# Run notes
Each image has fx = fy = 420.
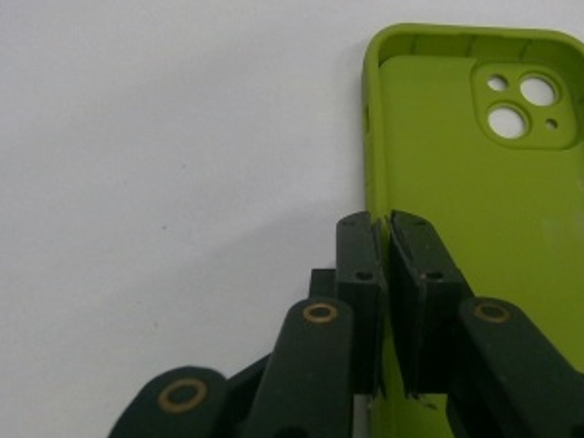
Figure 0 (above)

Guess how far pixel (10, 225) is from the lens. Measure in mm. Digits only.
124
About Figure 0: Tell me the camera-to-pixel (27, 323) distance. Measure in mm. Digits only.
114
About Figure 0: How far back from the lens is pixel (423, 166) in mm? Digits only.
114
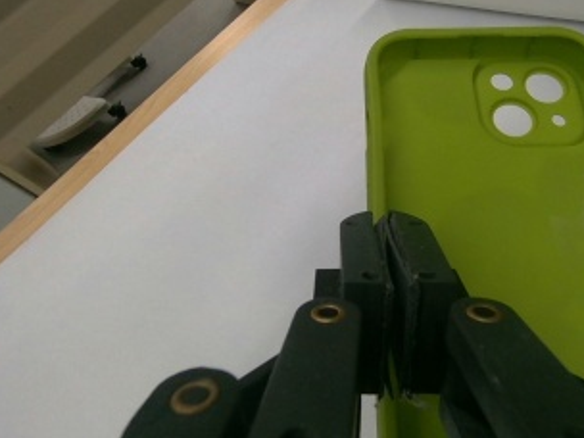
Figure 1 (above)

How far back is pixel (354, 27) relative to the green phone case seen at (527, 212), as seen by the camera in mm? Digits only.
266
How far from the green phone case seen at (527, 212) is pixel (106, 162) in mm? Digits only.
444
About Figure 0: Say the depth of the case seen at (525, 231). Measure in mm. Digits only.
103
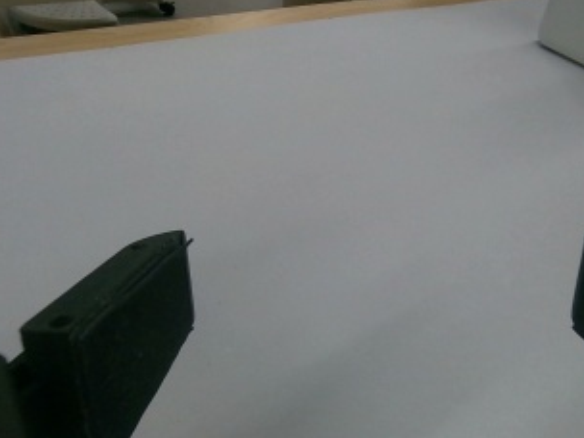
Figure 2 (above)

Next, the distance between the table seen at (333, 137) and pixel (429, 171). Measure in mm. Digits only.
64
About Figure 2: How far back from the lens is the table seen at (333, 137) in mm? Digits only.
264
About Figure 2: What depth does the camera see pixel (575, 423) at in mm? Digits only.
139
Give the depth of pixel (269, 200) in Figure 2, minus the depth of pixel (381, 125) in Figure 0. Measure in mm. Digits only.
109
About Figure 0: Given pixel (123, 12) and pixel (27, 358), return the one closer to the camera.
pixel (27, 358)
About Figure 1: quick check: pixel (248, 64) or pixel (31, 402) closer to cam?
pixel (31, 402)
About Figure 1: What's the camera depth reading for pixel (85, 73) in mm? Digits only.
1340
